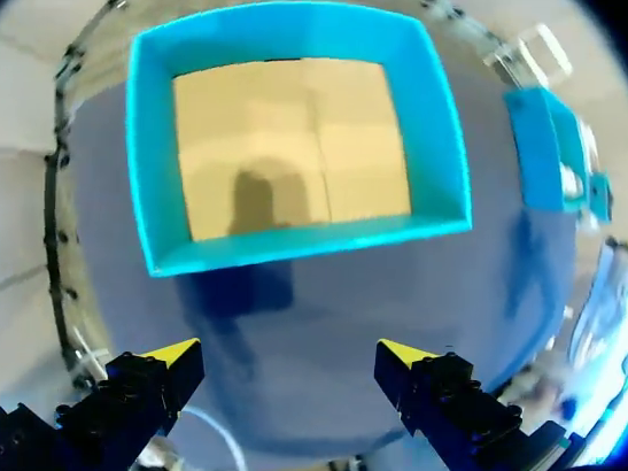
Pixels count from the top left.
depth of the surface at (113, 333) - 13 in
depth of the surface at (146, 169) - 8 in
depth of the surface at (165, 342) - 14 in
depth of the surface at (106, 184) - 11 in
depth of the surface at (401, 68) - 12 in
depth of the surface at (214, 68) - 12 in
